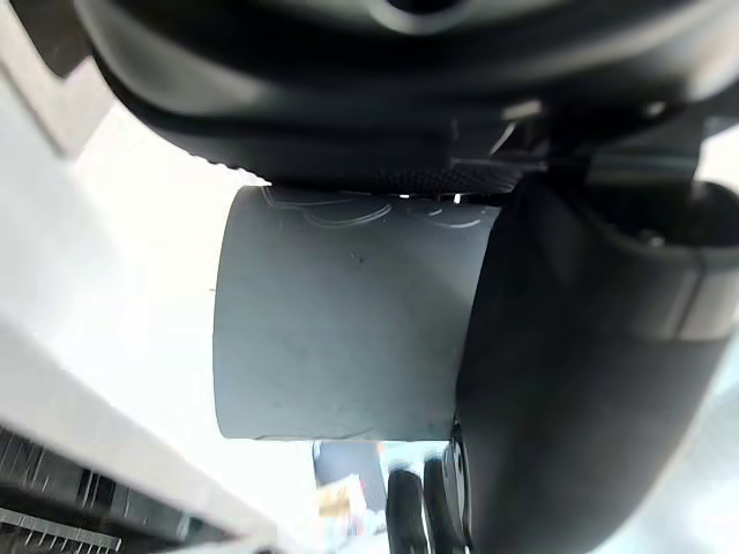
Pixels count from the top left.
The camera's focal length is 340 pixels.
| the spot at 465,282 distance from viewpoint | 77 mm |
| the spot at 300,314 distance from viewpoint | 81 mm |
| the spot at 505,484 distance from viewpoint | 64 mm |
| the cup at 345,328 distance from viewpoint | 82 mm |
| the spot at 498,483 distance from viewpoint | 65 mm |
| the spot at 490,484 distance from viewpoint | 67 mm |
